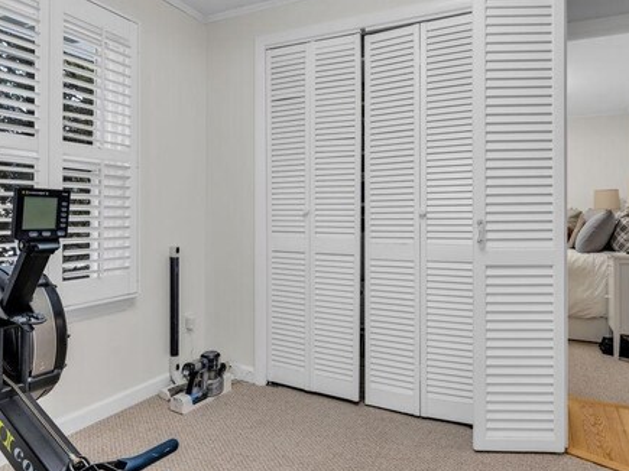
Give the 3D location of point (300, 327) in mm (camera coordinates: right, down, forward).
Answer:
(-88, 589, 3121)

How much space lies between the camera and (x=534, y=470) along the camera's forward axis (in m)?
2.14

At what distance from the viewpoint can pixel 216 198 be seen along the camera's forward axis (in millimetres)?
3408

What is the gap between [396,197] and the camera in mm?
2780

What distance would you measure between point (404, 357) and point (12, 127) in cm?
230

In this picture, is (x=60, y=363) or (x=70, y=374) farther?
(x=70, y=374)

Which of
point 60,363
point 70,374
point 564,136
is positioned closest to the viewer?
point 60,363

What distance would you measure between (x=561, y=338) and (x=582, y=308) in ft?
6.78

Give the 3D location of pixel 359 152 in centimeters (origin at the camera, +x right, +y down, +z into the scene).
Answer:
(28, -51, 287)

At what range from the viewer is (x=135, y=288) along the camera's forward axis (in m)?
2.87

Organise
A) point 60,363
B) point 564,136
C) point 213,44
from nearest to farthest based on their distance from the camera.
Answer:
point 60,363
point 564,136
point 213,44

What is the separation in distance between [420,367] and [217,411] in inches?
47.1

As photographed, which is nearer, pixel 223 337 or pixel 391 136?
pixel 391 136

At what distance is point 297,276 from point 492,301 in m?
1.28

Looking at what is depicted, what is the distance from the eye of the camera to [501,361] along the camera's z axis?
230 cm

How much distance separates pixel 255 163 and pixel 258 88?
0.50 m

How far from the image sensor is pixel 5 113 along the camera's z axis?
7.18ft

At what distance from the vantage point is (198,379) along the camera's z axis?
300 centimetres

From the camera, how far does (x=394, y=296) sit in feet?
9.22

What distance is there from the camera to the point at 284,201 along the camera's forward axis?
3148mm

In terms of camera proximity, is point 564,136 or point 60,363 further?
point 564,136

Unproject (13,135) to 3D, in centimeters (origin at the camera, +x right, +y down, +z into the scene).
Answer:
(-136, -46, 224)

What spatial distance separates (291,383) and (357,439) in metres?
0.79
